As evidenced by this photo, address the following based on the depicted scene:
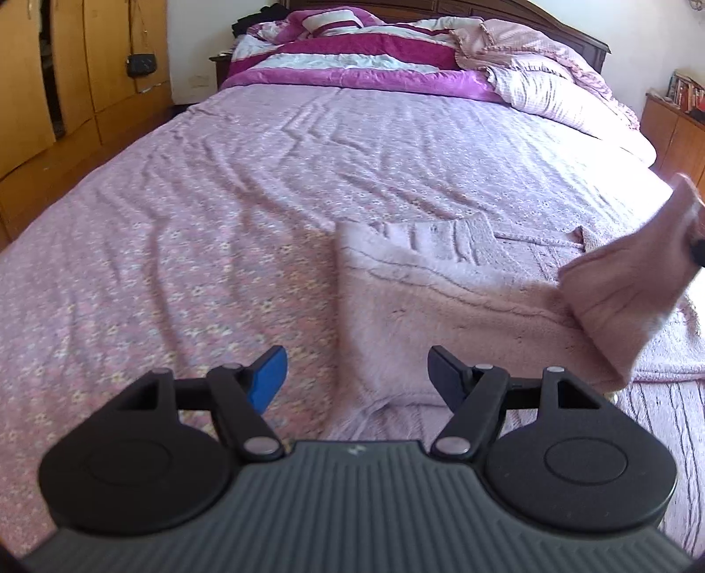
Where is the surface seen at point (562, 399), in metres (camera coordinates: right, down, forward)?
(0.061, 0.038, 0.079)

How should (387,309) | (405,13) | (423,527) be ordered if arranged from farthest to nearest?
1. (405,13)
2. (387,309)
3. (423,527)

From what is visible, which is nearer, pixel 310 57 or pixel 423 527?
pixel 423 527

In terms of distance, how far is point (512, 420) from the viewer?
6.97 inches

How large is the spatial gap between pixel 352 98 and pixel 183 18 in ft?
6.09

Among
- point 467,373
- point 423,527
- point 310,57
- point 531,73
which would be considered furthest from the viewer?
point 310,57

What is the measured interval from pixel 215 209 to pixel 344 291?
0.716 feet

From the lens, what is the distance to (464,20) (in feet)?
4.04

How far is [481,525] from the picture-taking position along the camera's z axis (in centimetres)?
3.8

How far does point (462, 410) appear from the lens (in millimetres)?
74

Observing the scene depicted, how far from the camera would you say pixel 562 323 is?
22.6 cm

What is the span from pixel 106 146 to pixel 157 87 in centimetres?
62.3

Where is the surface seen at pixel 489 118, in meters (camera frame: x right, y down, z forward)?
(0.372, -0.436, 0.805)

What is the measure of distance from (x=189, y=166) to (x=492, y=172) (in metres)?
0.49

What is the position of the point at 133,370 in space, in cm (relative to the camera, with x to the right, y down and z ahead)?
(-16.2, 7.1, 19.0)

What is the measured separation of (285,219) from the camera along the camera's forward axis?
341 millimetres

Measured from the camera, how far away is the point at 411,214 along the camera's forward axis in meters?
0.37

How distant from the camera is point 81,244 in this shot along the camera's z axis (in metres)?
0.29

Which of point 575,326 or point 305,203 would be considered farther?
point 305,203

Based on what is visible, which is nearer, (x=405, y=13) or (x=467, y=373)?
(x=467, y=373)

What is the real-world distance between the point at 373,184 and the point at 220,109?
24.06 inches

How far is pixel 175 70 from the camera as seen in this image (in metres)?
1.79

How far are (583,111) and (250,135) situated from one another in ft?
3.85
